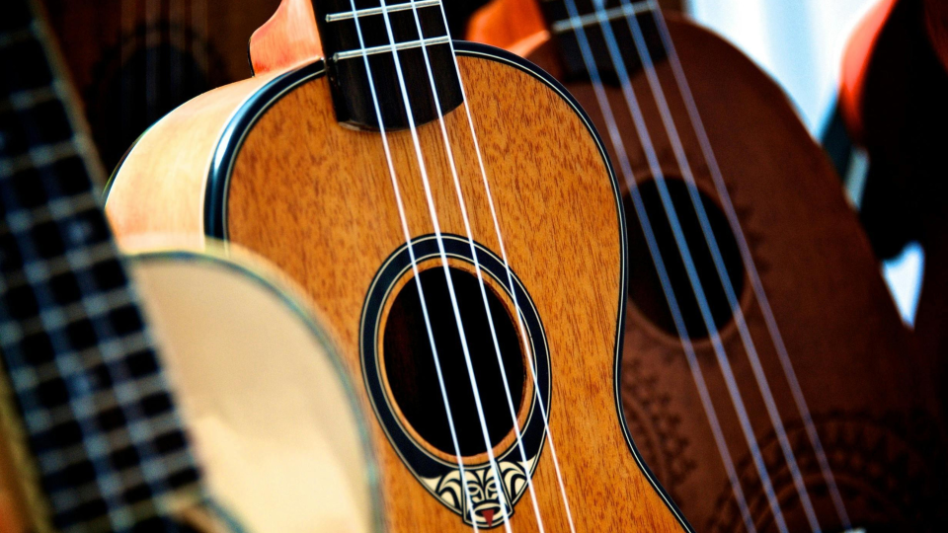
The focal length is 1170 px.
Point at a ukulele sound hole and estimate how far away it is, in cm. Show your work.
Position in the image: (451, 359)
Opposite edges: (430, 268), (475, 454)
Size in pixels = sqrt((475 - 430)^2 + (454 - 268)^2) = 191 px
True size: about 5.4 cm
Depth = focal length * true size / size in pixels = 1170 * 5.4 / 191 = 33.1 cm
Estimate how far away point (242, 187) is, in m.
0.288
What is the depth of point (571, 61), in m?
0.427
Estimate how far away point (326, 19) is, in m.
0.312
